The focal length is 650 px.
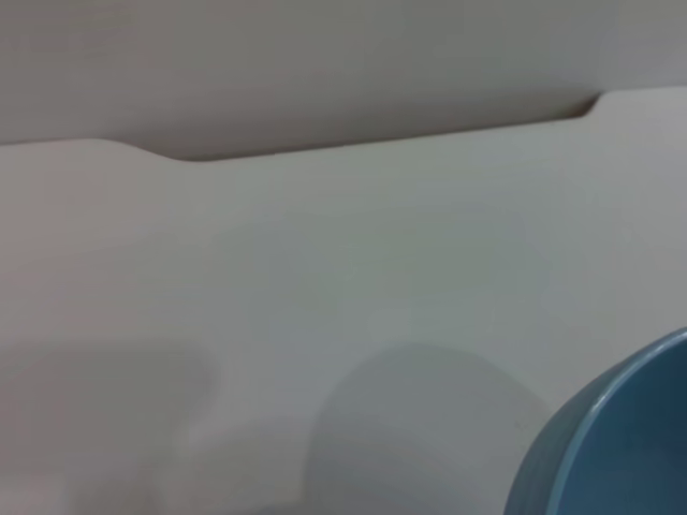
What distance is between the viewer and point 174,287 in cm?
30.4

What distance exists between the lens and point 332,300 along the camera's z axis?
328 mm

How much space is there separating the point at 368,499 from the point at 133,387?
10.9 centimetres

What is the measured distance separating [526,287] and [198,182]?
7.58 inches

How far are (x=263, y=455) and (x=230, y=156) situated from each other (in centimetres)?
19.2

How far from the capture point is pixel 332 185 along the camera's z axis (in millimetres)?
373

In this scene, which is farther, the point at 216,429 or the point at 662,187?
the point at 662,187

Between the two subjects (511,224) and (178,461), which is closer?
(178,461)

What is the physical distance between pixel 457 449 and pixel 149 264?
16.7 cm

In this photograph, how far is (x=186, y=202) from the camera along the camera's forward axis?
1.094 feet

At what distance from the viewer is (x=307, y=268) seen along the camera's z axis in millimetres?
334

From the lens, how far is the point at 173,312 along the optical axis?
0.297 m

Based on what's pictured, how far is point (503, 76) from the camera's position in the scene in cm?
44.3

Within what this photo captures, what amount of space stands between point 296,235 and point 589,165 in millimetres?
236

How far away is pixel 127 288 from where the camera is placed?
0.972ft

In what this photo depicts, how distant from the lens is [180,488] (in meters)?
0.257

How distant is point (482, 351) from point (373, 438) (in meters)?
0.082

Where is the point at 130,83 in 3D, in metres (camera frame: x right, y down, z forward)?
(-0.101, -0.088, 0.325)

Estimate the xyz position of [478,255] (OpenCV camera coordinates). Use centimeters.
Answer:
(8.2, -0.3, 37.7)

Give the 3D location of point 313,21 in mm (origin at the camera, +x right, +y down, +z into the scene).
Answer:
(-12, -124, 341)

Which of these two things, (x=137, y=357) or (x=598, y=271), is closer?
(x=137, y=357)
